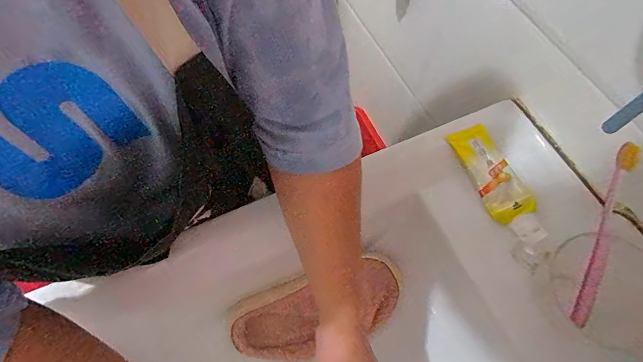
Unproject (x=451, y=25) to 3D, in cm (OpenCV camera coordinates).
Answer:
(20.6, -24.6, 56.5)

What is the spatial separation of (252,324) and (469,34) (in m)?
0.52

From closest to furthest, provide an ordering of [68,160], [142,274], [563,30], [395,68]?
1. [68,160]
2. [563,30]
3. [142,274]
4. [395,68]

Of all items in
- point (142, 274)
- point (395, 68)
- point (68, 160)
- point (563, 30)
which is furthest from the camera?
point (395, 68)

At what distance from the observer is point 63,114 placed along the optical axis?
0.19 m

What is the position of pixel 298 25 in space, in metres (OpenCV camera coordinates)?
(-0.015, -0.100, 0.229)

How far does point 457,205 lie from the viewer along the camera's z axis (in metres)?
0.44

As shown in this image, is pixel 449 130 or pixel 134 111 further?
pixel 449 130

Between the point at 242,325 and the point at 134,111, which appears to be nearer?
the point at 134,111

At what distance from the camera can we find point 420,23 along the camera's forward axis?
64.0 cm

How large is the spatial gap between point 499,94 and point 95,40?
20.58 inches

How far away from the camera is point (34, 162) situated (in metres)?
0.19

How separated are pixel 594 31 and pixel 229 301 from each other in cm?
50.1

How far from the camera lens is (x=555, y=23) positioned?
38.9cm

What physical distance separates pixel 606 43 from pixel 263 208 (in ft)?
1.32

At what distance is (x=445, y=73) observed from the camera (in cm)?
64.1

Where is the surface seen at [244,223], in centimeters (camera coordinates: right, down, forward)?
(-10.1, 5.5, 47.0)

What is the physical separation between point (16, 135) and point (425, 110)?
68.3 cm

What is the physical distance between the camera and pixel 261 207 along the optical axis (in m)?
0.47

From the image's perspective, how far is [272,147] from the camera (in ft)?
0.94

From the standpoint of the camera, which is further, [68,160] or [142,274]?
[142,274]

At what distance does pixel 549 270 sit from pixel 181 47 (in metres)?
0.40

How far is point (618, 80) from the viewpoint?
343 millimetres
